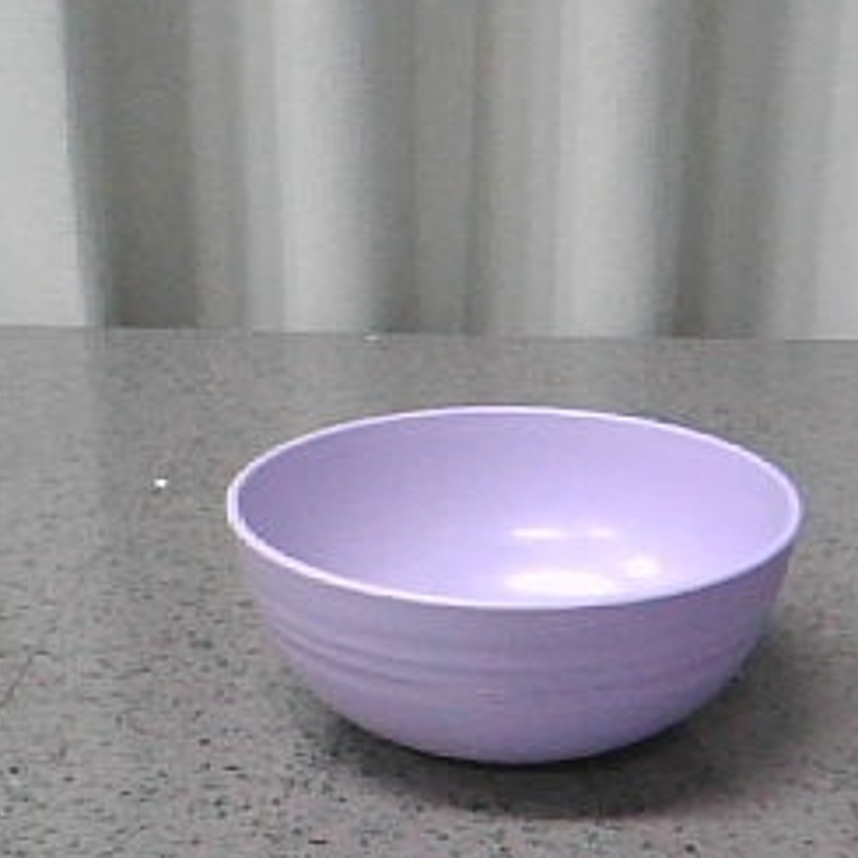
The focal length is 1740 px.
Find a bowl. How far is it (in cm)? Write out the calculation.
Position in the image: (590, 628)
Edges: (250, 584), (779, 584)
Size in pixels = 779 − 250 = 529 px
True size ≈ 11.3 cm
Distance = focal length × true size ÷ size in pixels = 1740 × 11.3 ÷ 529 = 37.2 cm
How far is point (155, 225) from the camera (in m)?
0.78
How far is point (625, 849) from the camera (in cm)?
36.8
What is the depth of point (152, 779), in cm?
39.4
